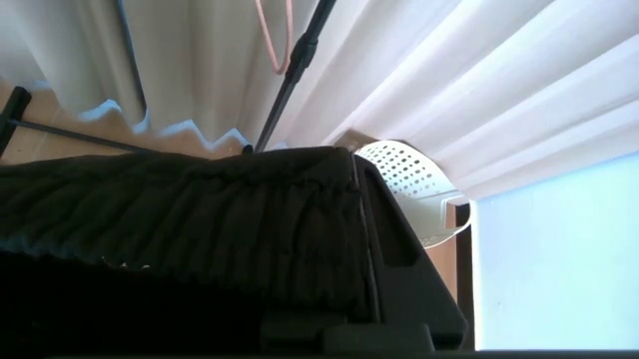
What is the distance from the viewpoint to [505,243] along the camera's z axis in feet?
4.150

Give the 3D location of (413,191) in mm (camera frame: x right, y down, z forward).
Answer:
(375, 49, 1301)

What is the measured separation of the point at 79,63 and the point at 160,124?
287 mm

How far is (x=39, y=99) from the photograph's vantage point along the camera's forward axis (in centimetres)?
110.0

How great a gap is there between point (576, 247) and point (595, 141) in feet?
1.113

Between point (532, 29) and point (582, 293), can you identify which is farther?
point (582, 293)

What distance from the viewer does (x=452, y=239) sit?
4.950 feet

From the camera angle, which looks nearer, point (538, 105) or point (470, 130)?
point (538, 105)

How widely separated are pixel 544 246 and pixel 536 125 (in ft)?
1.553

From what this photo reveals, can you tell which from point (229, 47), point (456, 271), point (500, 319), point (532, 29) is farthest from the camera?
point (456, 271)

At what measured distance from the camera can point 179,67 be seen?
35.56 inches

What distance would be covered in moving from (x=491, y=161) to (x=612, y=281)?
47.2 cm

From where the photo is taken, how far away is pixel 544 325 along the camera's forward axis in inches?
41.44

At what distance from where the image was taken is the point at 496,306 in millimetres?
1235

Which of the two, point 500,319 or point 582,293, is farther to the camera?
point 500,319

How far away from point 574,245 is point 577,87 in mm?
548

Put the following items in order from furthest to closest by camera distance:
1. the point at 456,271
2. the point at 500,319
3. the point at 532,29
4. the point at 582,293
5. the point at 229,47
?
the point at 456,271, the point at 500,319, the point at 582,293, the point at 229,47, the point at 532,29

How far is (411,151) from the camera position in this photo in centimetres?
117.8

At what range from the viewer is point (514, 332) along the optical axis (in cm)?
114.2

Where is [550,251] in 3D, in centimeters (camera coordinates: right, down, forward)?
(78.0, 24.5, 109.4)

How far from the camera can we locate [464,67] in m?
0.761

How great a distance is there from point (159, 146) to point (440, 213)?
3.482 feet

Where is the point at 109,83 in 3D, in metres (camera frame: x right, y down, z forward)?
(-0.678, -0.310, 1.031)
